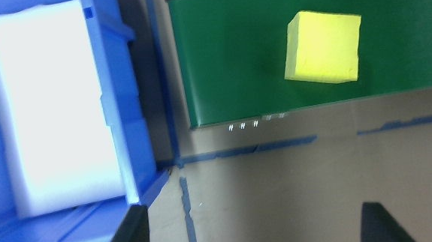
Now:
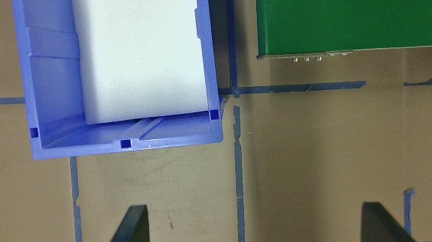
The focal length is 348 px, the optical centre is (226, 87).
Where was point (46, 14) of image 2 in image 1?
out of view
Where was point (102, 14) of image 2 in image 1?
[24, 102]
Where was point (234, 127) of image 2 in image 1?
[182, 200]
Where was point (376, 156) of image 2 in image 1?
[340, 213]
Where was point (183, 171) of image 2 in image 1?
out of view
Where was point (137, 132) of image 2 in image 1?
[60, 232]
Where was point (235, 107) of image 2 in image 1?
[181, 178]
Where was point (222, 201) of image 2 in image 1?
out of view
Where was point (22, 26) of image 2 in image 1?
out of view
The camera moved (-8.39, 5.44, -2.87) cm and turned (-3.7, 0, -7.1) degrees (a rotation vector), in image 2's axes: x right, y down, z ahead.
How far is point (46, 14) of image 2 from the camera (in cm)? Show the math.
In image 1: out of view, so can't triangulate
Depth: about 39.5 cm
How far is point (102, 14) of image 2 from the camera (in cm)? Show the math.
In image 1: (24, 102)
Lens distortion: small
With the camera's turn undone = (24, 102) rotated by (3.7, 0, 7.1) degrees = (25, 54)
Disparity in x = 25 - 102 = -77 px
Pixels from centre = 25 - 226 = -201 px
Depth = (focal length * move right - pixels from centre * move ahead) / disparity = (348 * (-8.39) - (-201) * (-2.87)) / (-77) = (-2919.72 - 576.87) / (-77) = -3496.59 / (-77) = 45.4 cm
